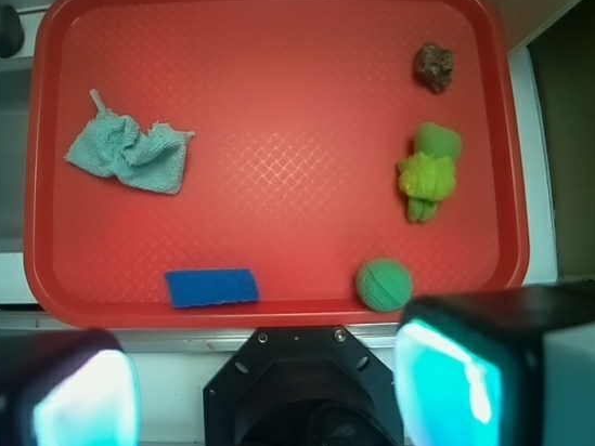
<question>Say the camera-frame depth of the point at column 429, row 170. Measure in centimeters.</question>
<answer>The z-distance from the camera to the point at column 429, row 170 is 28.0 cm.</answer>
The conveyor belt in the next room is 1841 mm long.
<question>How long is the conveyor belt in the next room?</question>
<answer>The conveyor belt in the next room is 1841 mm long.</answer>
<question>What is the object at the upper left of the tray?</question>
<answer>A crumpled light teal cloth</answer>
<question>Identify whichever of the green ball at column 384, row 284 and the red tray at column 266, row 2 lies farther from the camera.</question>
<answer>From the camera's viewpoint, the farther of the green ball at column 384, row 284 and the red tray at column 266, row 2 is the red tray.</answer>
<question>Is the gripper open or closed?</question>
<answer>It is open</answer>
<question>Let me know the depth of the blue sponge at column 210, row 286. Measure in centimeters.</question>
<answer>The camera sees the blue sponge at column 210, row 286 at a depth of 27.7 cm.</answer>
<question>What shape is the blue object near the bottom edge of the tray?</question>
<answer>The blue object is roughly rectangular.</answer>
